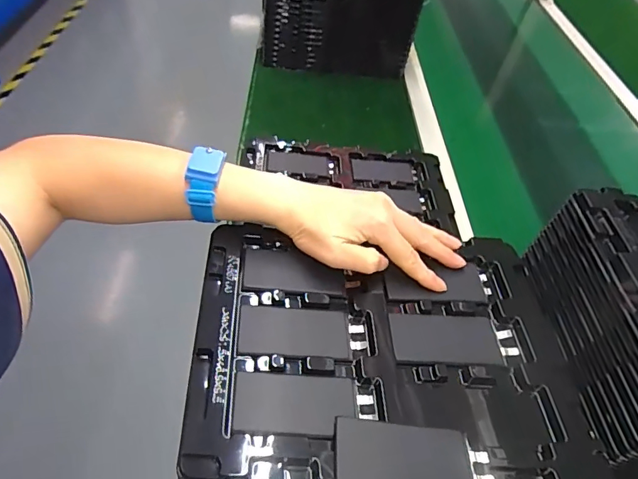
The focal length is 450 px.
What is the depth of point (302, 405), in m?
0.30
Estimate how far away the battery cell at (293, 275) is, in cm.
38.0
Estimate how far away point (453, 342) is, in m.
0.35
